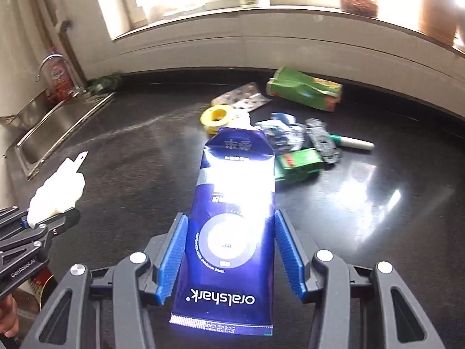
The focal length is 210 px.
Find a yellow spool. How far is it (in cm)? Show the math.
Pixel: (217, 116)
Opposite edges: (203, 126), (232, 106)
Size in the image = sqrt((232 - 203)**2 + (126 - 106)**2) = 35 px
Actual size ~ 6.0 cm
Distance = focal length * actual size / size in the image = 210 * 6.0 / 35 = 36.0 cm
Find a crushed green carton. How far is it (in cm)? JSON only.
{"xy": [288, 84], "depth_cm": 34.7}
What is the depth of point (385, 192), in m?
0.215
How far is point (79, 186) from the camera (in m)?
0.183
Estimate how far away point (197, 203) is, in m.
0.125
